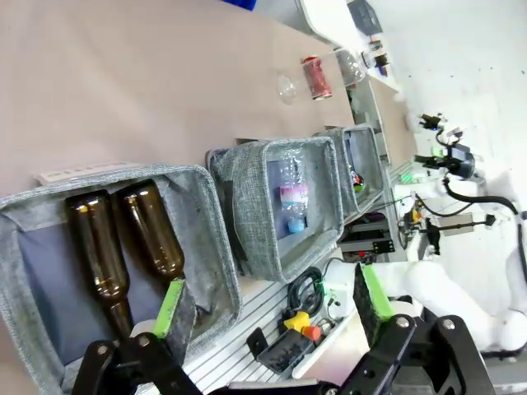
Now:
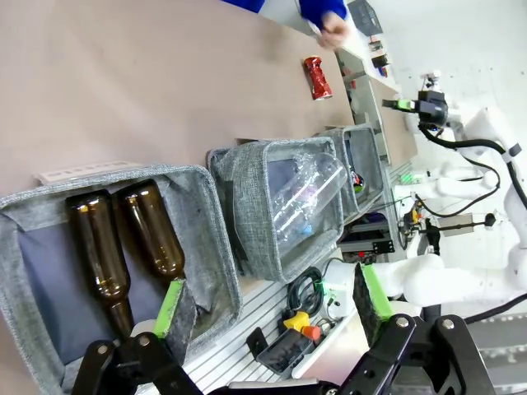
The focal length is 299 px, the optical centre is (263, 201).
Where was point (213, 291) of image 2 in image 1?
[213, 291]
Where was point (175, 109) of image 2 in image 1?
[175, 109]
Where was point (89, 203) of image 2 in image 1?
[88, 203]
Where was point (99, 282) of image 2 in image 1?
[98, 283]
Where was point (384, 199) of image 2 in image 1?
[384, 199]
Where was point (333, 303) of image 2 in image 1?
[334, 303]
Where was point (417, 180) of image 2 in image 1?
[417, 180]
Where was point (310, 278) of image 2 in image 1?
[310, 278]
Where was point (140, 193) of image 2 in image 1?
[139, 193]
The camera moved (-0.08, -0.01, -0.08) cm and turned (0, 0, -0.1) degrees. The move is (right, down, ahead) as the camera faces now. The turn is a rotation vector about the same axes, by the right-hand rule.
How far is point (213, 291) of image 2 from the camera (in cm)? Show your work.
Same point in image 1: (213, 291)
Lens distortion: small
With the camera's turn undone = (213, 291) rotated by (0, 0, 0.1) degrees = (213, 291)
Disparity in x = 213 - 213 = 0 px, too small to triangulate
Depth by eye ≈ 42.0 cm
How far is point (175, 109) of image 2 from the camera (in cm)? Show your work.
Same point in image 1: (175, 109)
Lens distortion: too large to triangulate
Depth by eye ≈ 44.0 cm
